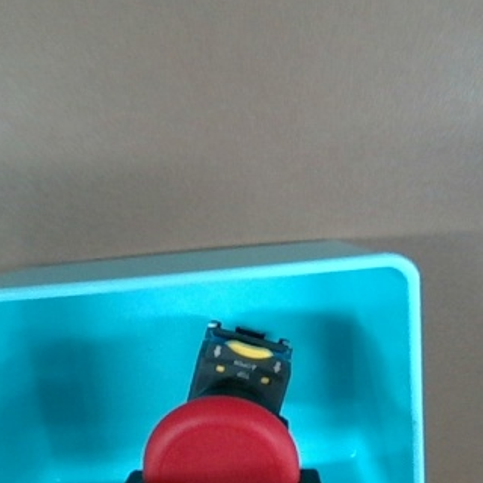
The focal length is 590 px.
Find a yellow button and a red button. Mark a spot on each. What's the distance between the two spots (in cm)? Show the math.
Yellow button: at (251, 352), depth ≈ 18.1 cm
Red button: at (221, 464), depth ≈ 14.2 cm
Gap across the image ≈ 2.4 cm
Depth gap = 18.1 - 14.2 = 3.9 cm
Distance = sqrt(gap across the image^2 + depth gap^2) = sqrt(2.4^2 + 3.9^2) = 4.6 cm
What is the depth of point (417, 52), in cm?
20.4
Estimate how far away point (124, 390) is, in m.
0.230
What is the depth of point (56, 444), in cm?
23.4
